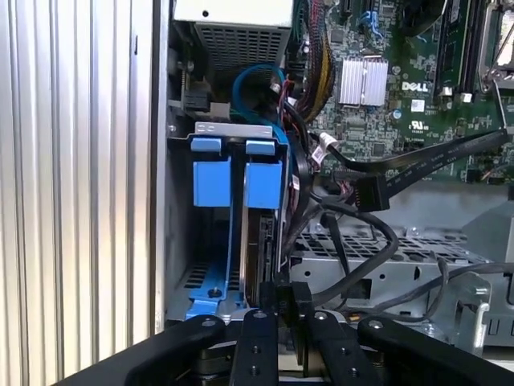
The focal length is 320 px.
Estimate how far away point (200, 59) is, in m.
0.201
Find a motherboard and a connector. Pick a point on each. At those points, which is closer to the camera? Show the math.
Motherboard: at (414, 118), depth ≈ 31.5 cm
Connector: at (370, 188), depth ≈ 12.5 cm
Comparison: 12.5 < 31.5
Answer: connector
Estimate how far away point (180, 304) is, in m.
0.210
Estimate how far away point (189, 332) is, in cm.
10.3
